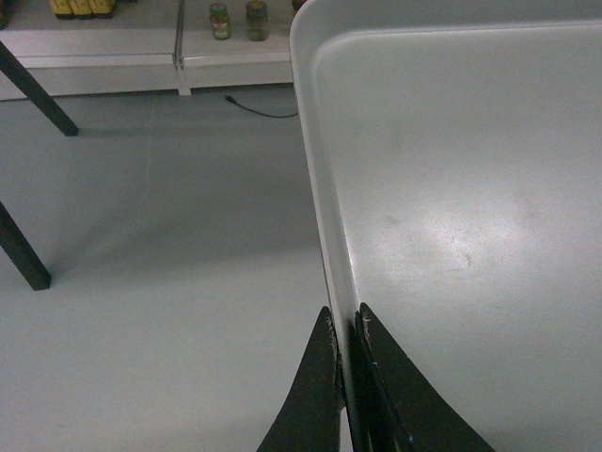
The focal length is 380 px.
Would you say point (348,398) is behind point (305,32), depth-wise, from the camera's view?
Answer:
No
How much distance lies between point (208,51) and the tray at (451,235), point to point?
Answer:
136.2 centimeters
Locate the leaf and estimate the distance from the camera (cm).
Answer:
This image doesn't seem to have a leaf in it.
Determine whether point (120,14) is positioned farther from the camera than point (505,209).
Answer:
Yes
